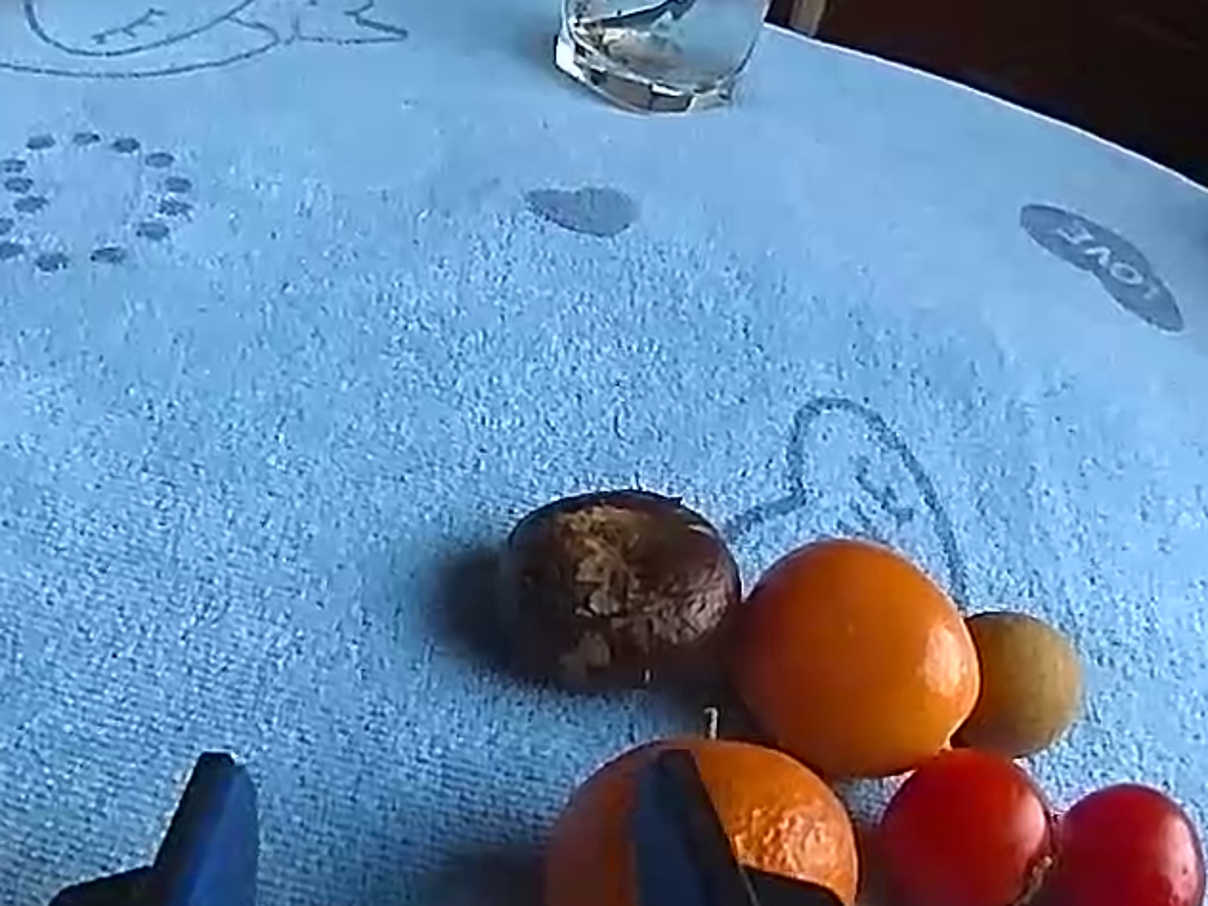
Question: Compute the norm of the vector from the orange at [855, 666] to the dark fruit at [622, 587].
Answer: Around 3.8 cm

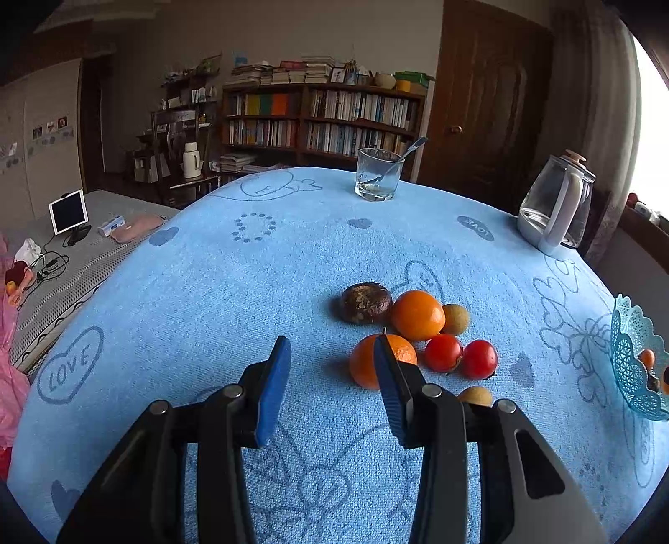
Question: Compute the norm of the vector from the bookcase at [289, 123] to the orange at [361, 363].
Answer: Around 200.7 cm

